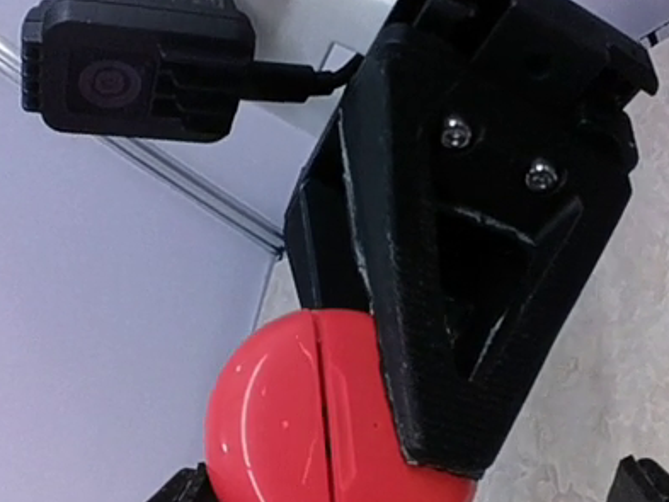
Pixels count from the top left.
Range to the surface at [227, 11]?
12.6 centimetres
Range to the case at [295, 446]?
9.1 centimetres
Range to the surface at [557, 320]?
10.8 centimetres
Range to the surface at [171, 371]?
79.5 centimetres
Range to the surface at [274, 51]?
14.8 centimetres
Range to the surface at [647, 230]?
40.3 centimetres
